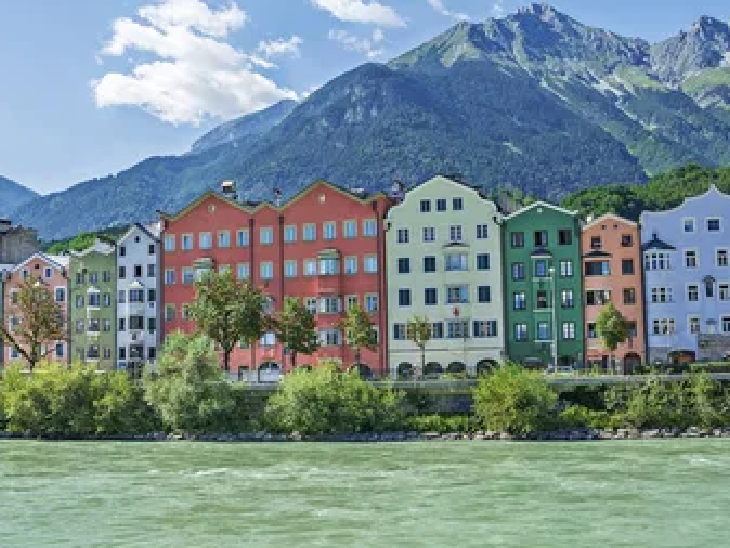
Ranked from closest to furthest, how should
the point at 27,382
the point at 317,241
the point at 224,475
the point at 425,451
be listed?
the point at 224,475 → the point at 425,451 → the point at 27,382 → the point at 317,241

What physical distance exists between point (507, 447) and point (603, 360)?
2525 centimetres

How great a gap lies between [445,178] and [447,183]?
2.31ft

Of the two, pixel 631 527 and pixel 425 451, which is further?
pixel 425 451

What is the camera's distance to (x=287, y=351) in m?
77.4

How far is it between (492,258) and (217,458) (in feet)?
110

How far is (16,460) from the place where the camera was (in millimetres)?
48327

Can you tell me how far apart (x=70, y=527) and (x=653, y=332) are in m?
53.6

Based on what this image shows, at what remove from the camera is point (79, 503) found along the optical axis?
32599 millimetres

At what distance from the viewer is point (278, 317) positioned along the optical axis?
7613 cm

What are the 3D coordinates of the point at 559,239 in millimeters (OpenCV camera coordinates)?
(14888, -2640, 74241)

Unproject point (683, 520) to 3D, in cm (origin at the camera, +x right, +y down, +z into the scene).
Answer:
(869, 674, 2637)

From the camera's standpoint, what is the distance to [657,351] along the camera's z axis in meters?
72.1

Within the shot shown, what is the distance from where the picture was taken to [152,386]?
200 ft

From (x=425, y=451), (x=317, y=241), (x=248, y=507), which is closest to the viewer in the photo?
(x=248, y=507)

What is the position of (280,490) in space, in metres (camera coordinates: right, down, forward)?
(-3.00, 7.72, 34.91)

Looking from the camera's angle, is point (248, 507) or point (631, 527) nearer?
point (631, 527)

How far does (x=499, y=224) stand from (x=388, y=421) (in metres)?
24.1

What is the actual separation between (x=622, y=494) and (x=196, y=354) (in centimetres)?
3442

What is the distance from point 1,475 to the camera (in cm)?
4158

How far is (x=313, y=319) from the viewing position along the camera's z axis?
7083cm

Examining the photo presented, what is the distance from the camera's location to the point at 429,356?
74.6m
